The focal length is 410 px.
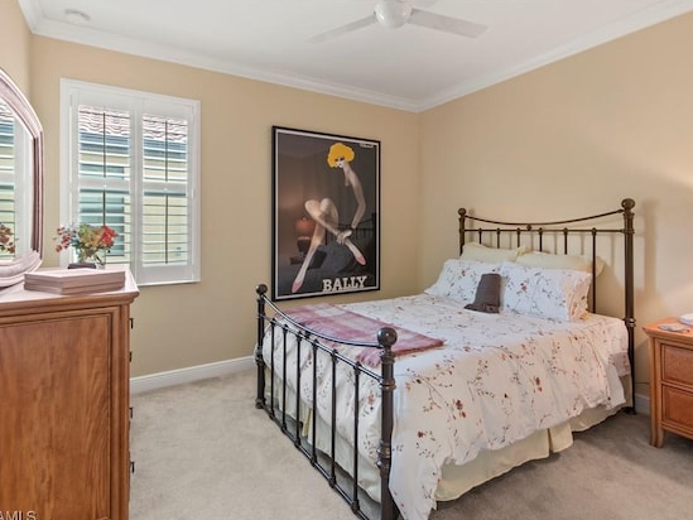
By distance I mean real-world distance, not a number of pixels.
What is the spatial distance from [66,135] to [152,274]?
1.14 metres

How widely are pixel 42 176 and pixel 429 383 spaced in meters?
2.41

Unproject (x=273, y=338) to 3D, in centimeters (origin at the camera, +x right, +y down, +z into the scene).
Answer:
(-49, 53, 276)

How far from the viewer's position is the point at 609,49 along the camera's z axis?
2967mm

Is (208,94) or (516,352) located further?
(208,94)

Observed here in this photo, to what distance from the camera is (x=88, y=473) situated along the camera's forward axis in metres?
1.50

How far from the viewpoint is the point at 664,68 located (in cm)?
269

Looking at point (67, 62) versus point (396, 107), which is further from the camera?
point (396, 107)

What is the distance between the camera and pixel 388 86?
4.10m

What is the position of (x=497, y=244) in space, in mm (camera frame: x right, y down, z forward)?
(1422, -148, 3836)

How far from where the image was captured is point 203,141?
3464 mm

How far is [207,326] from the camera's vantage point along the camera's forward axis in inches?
139

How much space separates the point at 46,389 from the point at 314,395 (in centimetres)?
119

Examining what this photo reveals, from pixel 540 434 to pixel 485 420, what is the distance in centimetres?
57

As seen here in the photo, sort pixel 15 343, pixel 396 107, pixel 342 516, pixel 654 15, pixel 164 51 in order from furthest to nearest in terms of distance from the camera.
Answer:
pixel 396 107 > pixel 164 51 > pixel 654 15 > pixel 342 516 > pixel 15 343

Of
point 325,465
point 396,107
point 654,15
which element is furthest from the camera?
point 396,107

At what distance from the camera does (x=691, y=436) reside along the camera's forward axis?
87.1 inches

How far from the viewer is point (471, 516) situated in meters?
1.79

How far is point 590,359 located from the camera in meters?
2.42

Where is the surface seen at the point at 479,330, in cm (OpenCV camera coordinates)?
(79, 42, 244)

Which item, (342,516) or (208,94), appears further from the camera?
(208,94)

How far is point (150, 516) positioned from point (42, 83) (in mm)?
2859

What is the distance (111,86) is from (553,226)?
361 centimetres
